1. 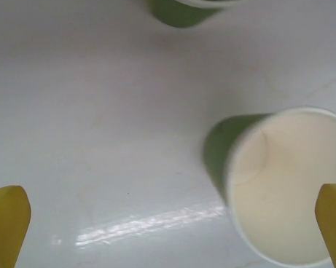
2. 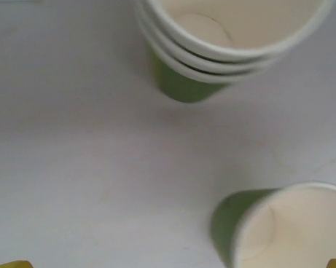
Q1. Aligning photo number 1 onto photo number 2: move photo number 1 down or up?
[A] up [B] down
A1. B

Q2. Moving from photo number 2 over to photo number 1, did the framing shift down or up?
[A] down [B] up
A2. A

